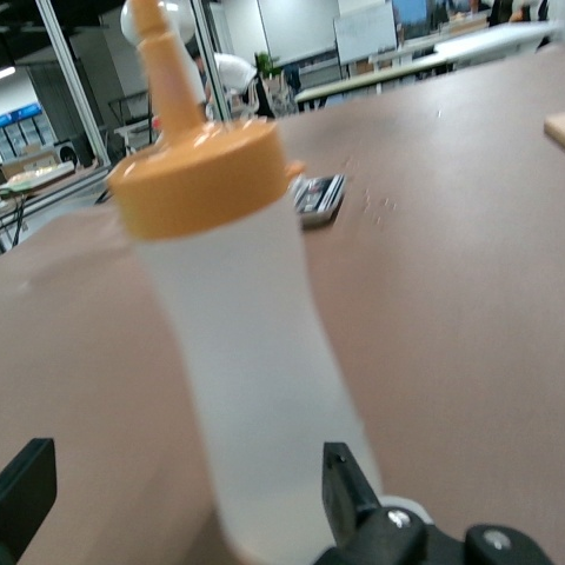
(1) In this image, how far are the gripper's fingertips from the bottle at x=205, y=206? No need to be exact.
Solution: It's 0.09 metres.
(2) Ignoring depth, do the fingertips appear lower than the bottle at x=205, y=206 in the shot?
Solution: Yes.
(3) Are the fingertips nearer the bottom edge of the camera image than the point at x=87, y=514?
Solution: No.
